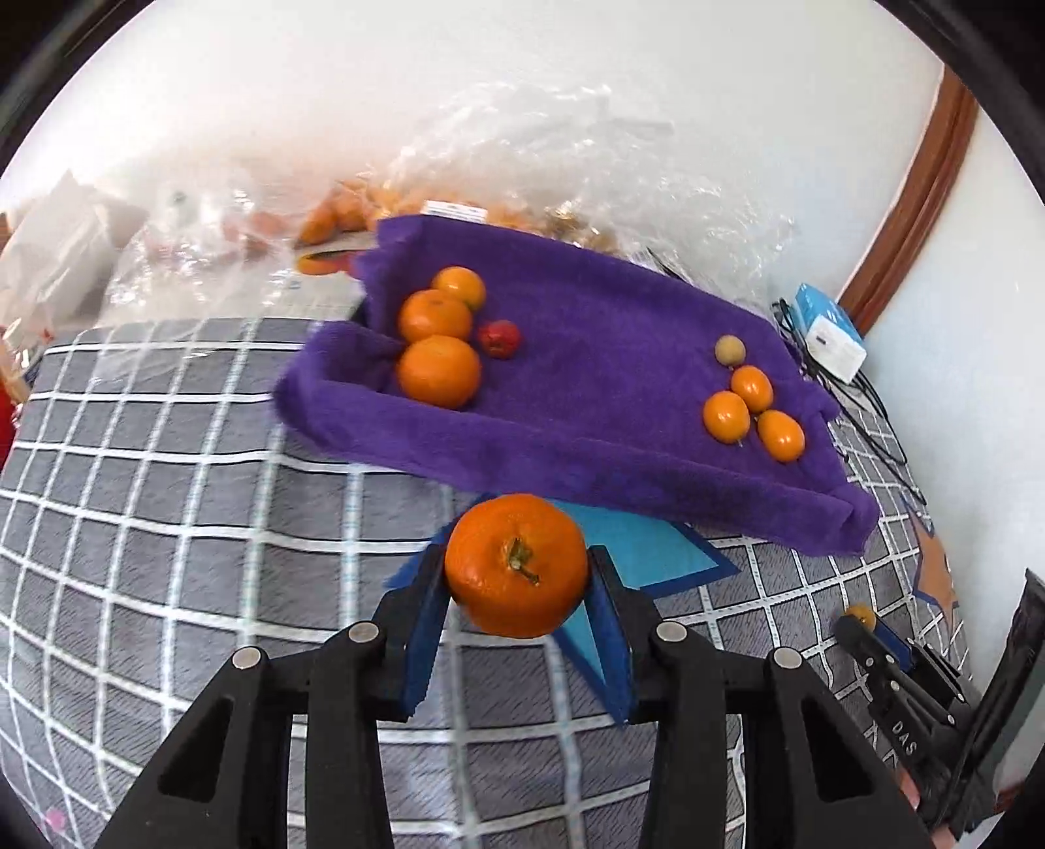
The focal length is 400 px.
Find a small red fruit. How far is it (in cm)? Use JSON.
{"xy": [499, 338], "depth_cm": 22.1}
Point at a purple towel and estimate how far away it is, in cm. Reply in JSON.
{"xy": [588, 405], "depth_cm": 22.6}
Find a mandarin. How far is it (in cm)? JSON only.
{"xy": [516, 565], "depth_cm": 9.4}
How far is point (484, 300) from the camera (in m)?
0.24
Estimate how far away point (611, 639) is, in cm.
8.0
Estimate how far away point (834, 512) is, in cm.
18.8
